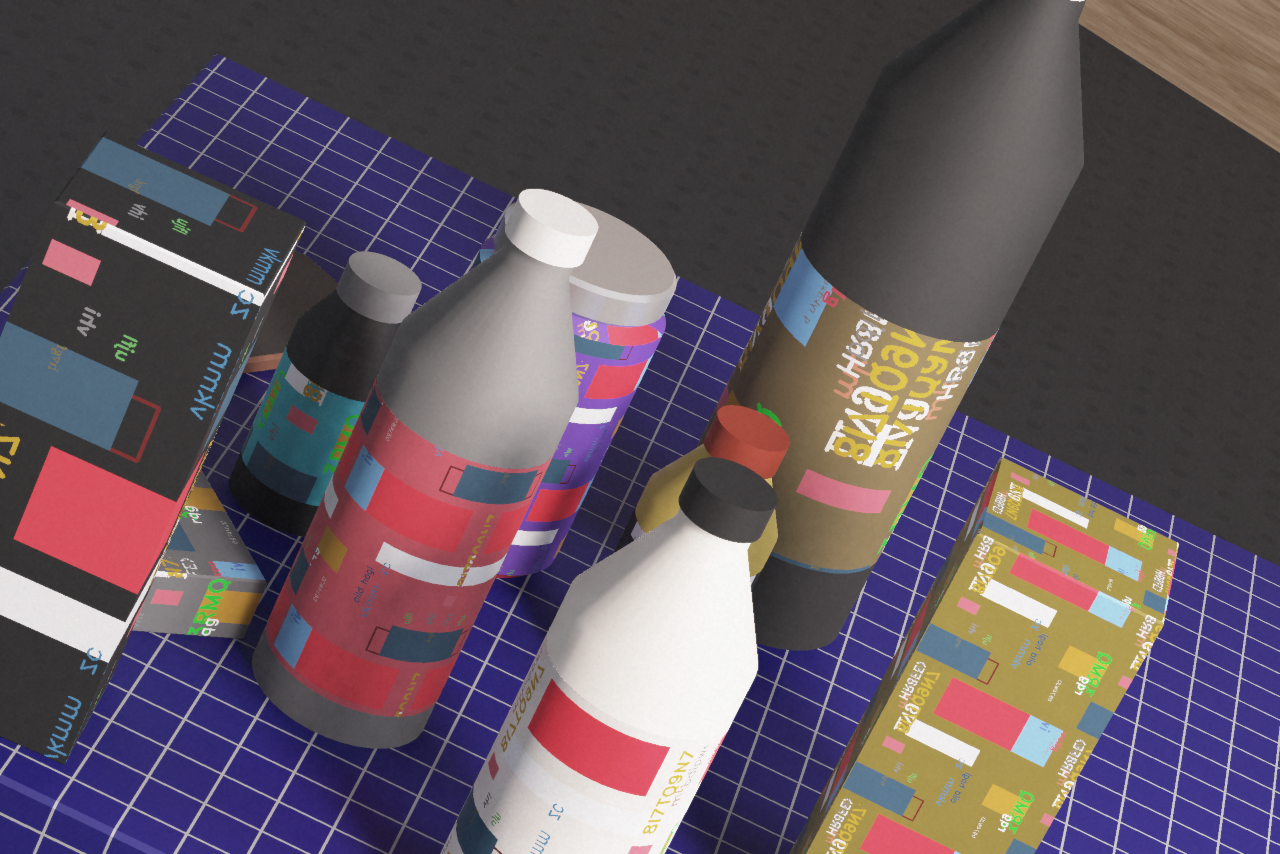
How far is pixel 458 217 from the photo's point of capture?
1.917m

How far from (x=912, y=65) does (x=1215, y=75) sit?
2.790 meters

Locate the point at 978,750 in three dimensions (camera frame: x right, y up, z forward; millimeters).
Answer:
(119, -113, 1447)

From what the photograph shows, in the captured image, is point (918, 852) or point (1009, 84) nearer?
point (918, 852)

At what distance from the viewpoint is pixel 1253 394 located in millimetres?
3744

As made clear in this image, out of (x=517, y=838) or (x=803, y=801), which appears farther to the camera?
(x=803, y=801)

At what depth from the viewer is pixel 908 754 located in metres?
1.453

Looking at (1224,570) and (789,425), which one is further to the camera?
(1224,570)

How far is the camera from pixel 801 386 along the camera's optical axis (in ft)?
5.390

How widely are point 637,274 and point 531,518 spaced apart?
107mm

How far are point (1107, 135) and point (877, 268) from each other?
258.1 centimetres

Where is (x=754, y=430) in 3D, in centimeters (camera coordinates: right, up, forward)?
(4.3, -0.1, 156.0)

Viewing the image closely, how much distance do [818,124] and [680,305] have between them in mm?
1951

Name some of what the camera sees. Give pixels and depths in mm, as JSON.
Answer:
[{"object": "box", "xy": [114, 411], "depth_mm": 1358}]

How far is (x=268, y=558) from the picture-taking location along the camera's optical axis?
1.589m

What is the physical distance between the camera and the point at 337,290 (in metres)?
1.584

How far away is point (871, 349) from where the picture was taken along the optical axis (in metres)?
1.627

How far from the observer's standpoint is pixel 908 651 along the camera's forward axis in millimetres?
1461
